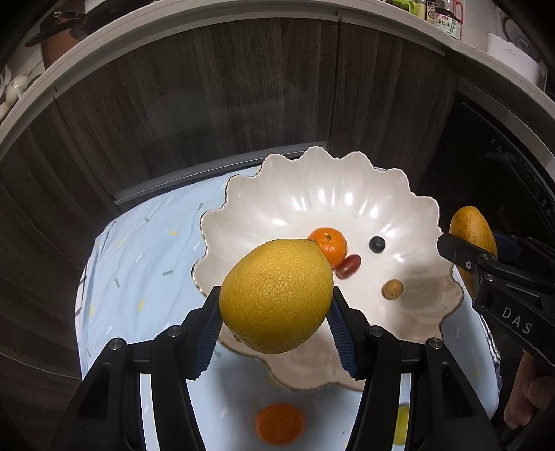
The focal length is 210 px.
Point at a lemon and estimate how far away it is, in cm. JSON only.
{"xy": [276, 295], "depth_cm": 8.4}
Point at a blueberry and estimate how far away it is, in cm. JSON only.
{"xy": [376, 245], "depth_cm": 24.1}
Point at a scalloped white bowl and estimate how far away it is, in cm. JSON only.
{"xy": [293, 198], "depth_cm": 27.9}
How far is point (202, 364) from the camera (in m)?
0.070
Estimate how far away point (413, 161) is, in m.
0.609
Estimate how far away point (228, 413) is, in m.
0.156
